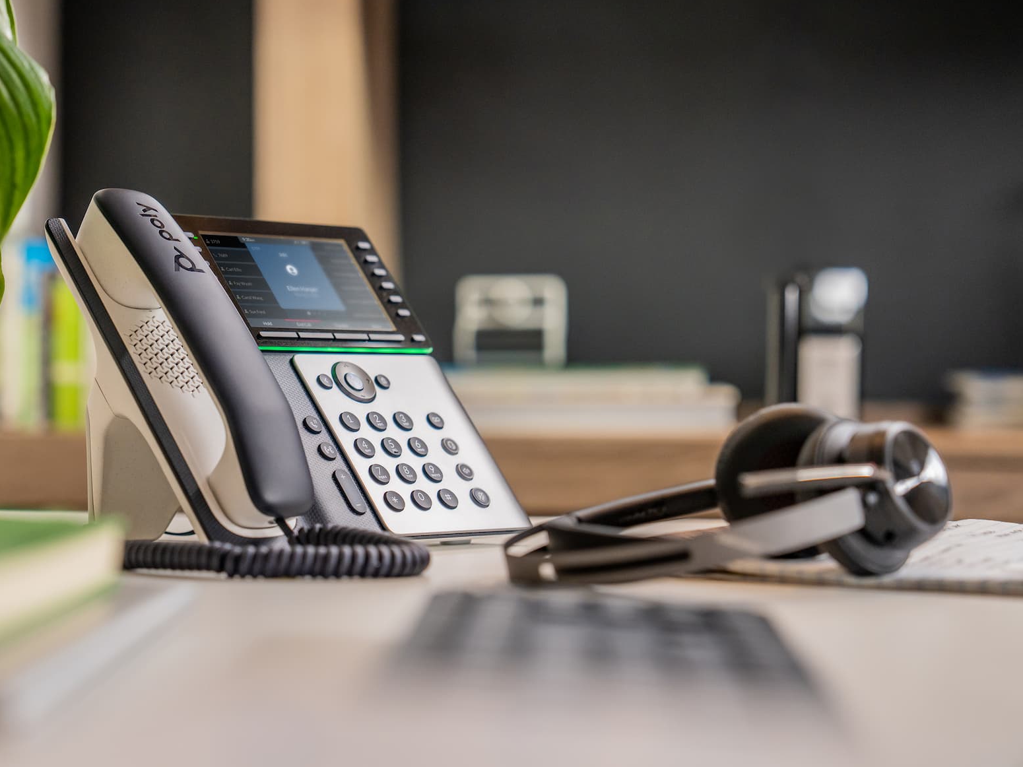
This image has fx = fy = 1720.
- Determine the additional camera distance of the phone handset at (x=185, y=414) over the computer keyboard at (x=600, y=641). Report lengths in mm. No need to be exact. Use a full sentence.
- Seen from the camera, the phone handset at (x=185, y=414) lies further off than the computer keyboard at (x=600, y=641) by about 231 millimeters.
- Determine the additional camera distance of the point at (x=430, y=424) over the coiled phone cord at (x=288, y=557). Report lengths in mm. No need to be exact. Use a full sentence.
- Seen from the camera, the point at (x=430, y=424) lies further off than the coiled phone cord at (x=288, y=557) by about 166 millimeters.
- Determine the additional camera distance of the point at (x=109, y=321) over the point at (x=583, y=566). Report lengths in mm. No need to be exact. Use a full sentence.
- Seen from the camera, the point at (x=109, y=321) lies further off than the point at (x=583, y=566) by about 133 millimeters.
